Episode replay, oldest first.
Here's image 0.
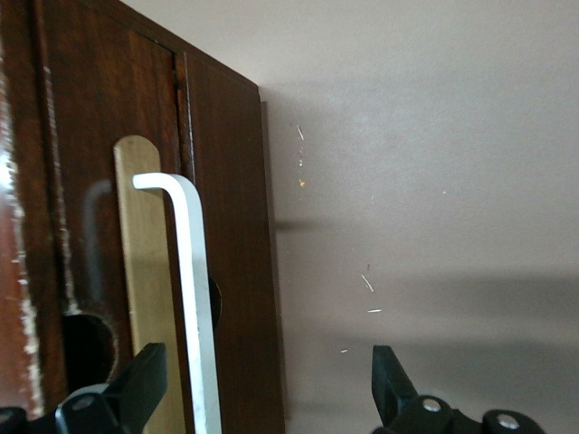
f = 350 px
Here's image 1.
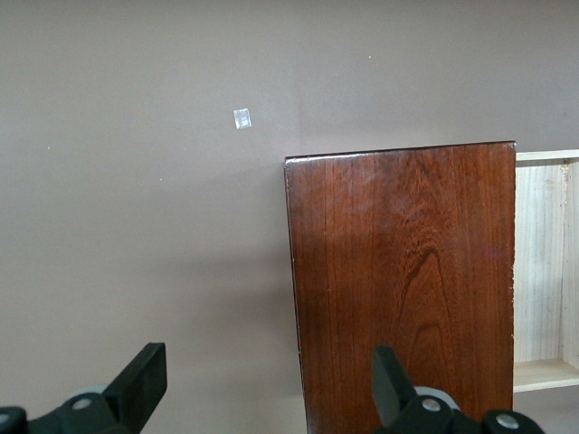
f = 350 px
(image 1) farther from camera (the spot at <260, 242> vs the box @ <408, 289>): The spot at <260, 242>.
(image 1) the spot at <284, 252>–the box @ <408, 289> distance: 25 centimetres.
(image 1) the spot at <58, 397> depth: 62 centimetres.
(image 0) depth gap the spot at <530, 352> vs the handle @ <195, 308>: 9 centimetres.
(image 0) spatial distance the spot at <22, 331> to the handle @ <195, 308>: 7 centimetres.
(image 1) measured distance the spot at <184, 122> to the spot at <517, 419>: 57 centimetres.
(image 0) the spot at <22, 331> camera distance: 13 centimetres.
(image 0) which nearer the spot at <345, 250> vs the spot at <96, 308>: The spot at <96, 308>.
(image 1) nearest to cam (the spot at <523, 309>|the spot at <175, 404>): The spot at <523, 309>.
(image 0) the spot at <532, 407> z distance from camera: 26 centimetres.
